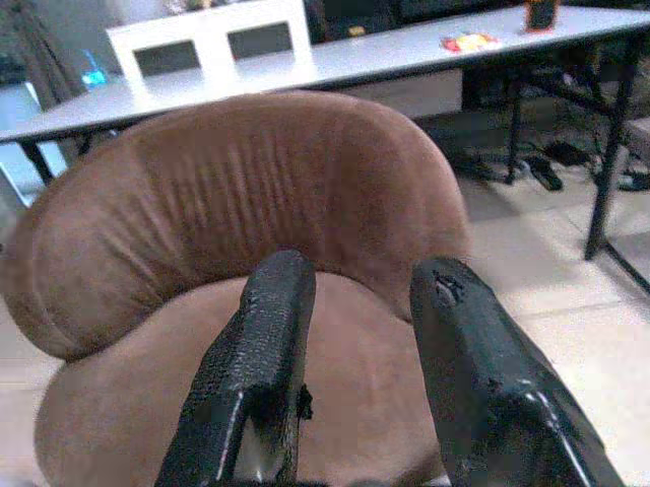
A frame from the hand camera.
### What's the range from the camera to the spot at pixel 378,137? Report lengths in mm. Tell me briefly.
About 729 mm.

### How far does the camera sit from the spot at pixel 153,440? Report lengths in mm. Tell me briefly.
I'd say 591 mm.

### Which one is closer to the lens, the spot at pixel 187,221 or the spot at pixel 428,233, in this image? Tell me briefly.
Closer: the spot at pixel 428,233

